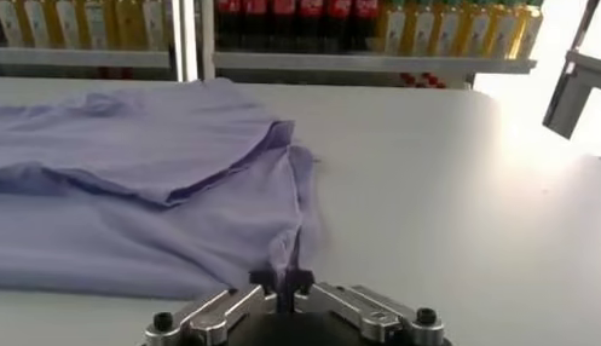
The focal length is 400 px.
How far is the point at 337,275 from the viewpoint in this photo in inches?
9.83

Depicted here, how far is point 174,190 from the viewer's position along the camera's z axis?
0.29m

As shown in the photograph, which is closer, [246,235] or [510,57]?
[246,235]

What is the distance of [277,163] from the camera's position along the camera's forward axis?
0.36 metres

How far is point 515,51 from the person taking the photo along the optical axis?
3.793 ft

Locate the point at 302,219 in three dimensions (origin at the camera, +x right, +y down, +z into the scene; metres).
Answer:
(0.001, 0.034, 0.290)

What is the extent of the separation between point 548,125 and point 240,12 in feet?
2.88

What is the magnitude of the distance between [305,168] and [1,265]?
0.758 feet

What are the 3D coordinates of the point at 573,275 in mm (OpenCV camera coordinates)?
(176, 66, 268)

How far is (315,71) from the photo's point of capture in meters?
1.31

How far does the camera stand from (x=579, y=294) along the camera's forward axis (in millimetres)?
252

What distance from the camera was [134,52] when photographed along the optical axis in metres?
1.02

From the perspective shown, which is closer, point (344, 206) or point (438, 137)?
point (344, 206)

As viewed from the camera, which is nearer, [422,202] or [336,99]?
[422,202]

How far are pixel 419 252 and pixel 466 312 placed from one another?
0.05m

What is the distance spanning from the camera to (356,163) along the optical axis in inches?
15.11

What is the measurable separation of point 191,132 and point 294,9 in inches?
29.67

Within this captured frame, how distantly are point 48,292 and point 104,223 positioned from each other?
0.201 ft

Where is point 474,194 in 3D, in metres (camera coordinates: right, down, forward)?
(0.148, 0.018, 0.351)

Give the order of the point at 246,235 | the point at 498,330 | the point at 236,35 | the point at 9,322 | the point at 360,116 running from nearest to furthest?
the point at 9,322 < the point at 498,330 < the point at 246,235 < the point at 360,116 < the point at 236,35

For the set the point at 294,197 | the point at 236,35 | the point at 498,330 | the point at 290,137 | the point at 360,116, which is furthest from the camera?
the point at 236,35

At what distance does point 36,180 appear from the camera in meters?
0.29

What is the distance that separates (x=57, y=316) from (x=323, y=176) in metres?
0.23
